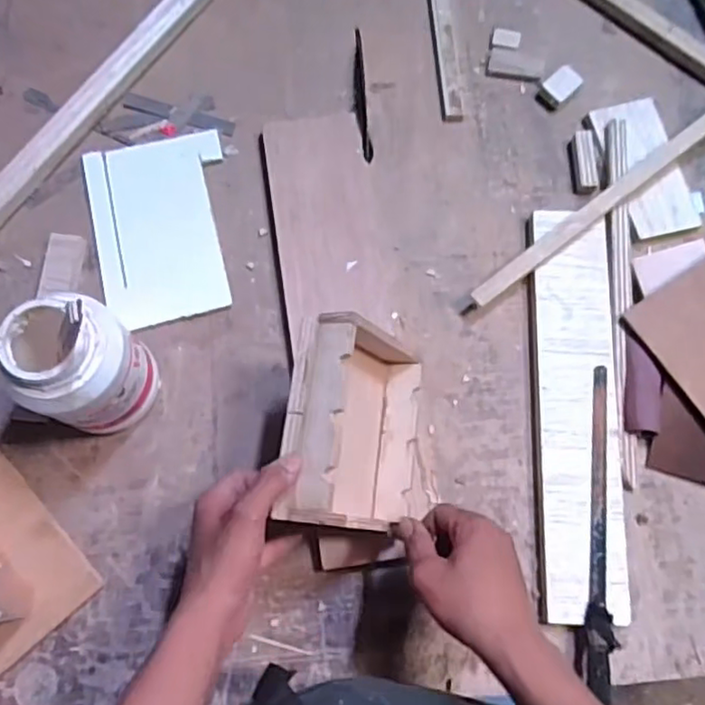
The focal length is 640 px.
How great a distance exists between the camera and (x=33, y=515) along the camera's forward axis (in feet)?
1.93

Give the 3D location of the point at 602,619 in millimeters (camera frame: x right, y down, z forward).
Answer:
(219, 235, 560)

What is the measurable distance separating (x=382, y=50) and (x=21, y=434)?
1.869 feet

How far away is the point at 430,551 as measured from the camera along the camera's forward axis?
0.47 metres

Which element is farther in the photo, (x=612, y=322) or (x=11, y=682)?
(x=612, y=322)

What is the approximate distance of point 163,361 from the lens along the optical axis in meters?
0.63

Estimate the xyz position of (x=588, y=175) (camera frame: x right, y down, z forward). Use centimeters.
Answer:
(25.5, -19.1, 68.8)

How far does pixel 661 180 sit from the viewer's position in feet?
2.25

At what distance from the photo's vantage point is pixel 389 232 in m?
0.67

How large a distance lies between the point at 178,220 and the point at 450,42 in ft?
1.22

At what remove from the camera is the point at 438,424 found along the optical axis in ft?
2.05

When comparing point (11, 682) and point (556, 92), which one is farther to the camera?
point (556, 92)

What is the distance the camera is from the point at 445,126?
2.346ft

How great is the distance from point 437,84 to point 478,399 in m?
0.36

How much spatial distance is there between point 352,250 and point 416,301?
0.277ft

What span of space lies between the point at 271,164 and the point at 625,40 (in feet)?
1.49

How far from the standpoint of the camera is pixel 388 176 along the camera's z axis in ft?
2.27

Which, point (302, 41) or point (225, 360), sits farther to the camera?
point (302, 41)

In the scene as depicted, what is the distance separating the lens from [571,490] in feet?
1.96

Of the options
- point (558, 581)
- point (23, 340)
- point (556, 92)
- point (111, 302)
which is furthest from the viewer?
point (556, 92)

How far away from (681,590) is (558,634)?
12.7cm

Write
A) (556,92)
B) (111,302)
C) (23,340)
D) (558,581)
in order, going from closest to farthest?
1. (23,340)
2. (558,581)
3. (111,302)
4. (556,92)

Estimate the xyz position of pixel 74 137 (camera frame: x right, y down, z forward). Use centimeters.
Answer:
(-29.4, -22.7, 67.5)
